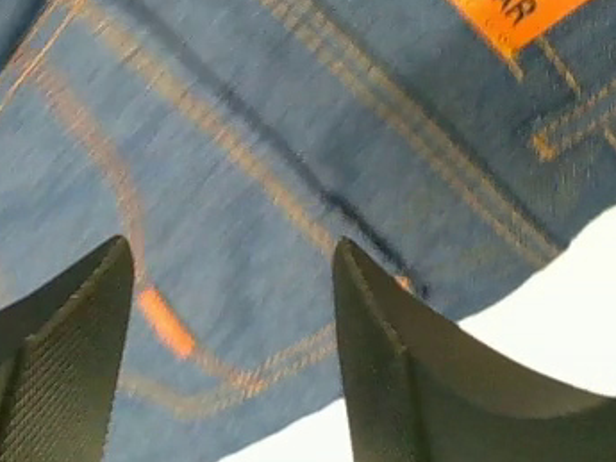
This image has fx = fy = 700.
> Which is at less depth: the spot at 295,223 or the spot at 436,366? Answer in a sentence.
The spot at 436,366 sits closer.
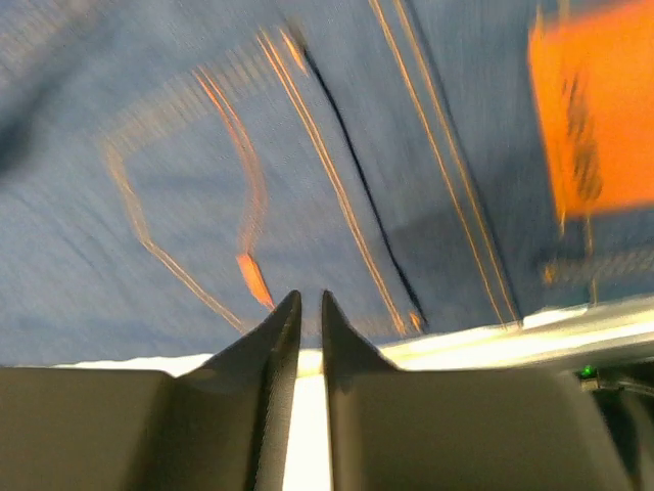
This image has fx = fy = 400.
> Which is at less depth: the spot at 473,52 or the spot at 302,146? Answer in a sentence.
The spot at 473,52 sits closer.
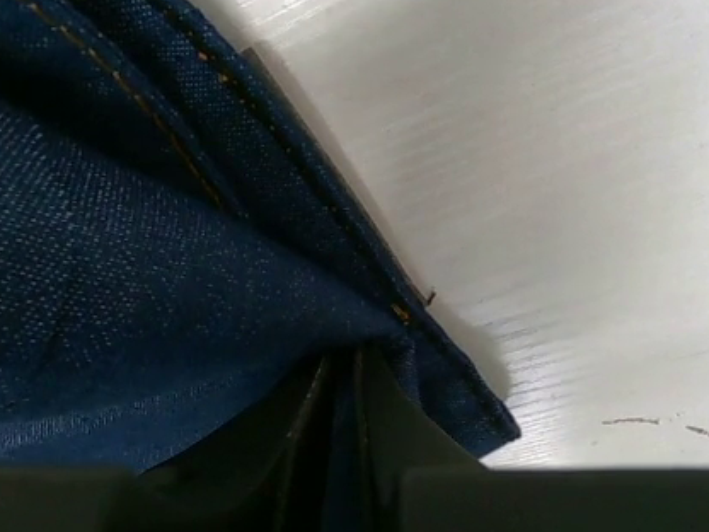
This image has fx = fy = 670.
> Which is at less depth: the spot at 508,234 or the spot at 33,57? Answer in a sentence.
The spot at 33,57 sits closer.
